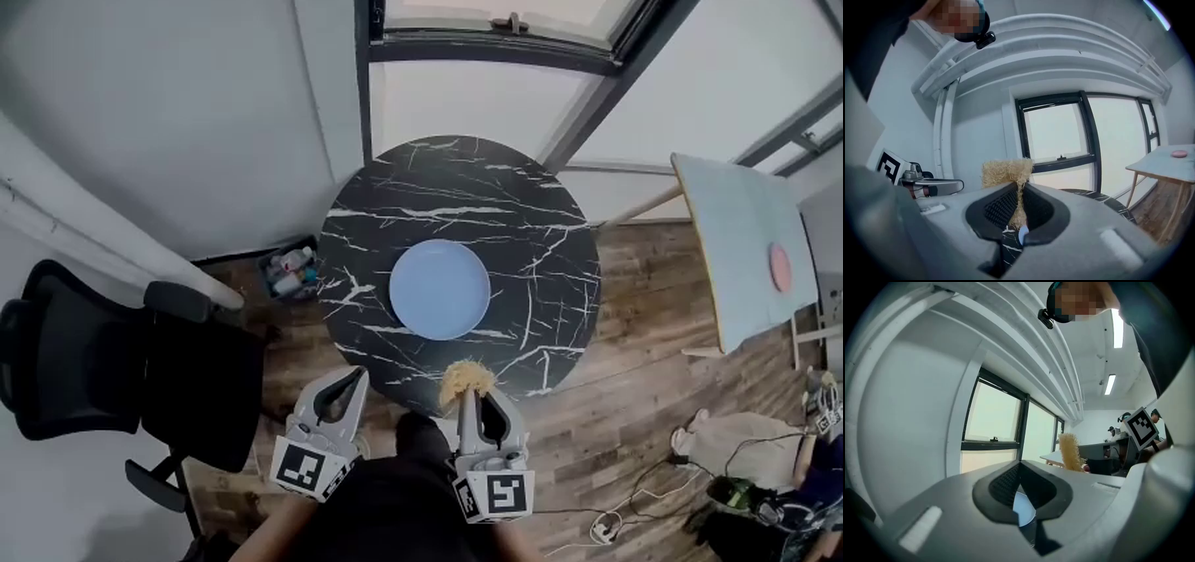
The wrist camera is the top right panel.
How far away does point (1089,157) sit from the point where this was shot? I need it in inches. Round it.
32 in

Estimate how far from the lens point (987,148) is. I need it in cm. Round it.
75 cm

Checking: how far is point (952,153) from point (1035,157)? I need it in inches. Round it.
40 in

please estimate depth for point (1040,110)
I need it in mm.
1033 mm

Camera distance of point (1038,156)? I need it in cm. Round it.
102 cm

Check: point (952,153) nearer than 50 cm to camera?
no

